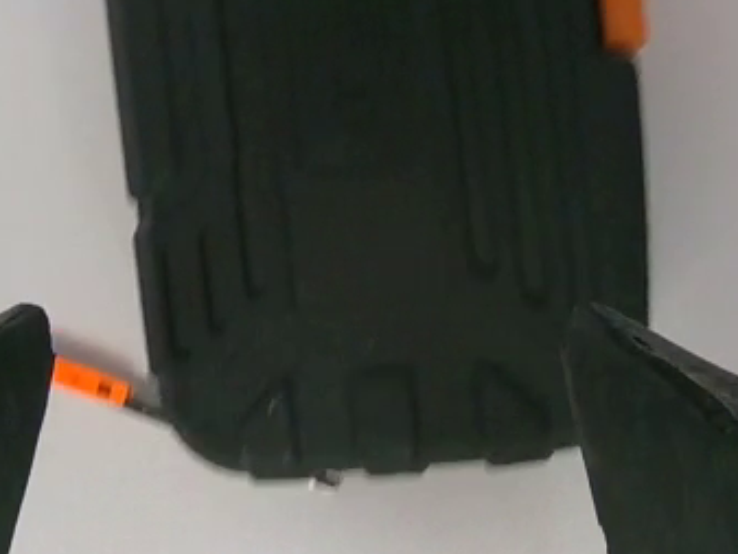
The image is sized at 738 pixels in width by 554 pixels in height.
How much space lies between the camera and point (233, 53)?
0.226 m

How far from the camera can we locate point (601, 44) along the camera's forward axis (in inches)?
8.55

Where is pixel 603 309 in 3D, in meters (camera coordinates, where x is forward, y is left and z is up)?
(0.140, -0.037, -0.005)

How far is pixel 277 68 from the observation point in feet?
0.736

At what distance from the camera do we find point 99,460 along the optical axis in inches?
12.57

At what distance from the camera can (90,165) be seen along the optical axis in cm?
30.8

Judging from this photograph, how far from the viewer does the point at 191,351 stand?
23.9cm

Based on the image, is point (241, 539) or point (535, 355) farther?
point (241, 539)

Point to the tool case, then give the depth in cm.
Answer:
[364,71], 22.1 cm

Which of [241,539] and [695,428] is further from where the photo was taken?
[241,539]

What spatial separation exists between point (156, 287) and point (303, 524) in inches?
4.53

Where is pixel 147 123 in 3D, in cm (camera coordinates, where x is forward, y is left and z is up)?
(23.3, 6.2, 4.3)

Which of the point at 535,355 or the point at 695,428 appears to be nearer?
the point at 695,428

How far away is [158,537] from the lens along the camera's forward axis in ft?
1.045

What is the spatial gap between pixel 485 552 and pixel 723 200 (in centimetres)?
14.0

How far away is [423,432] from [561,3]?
0.116m

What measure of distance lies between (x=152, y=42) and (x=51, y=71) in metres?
0.097

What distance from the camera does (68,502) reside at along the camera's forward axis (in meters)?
0.323
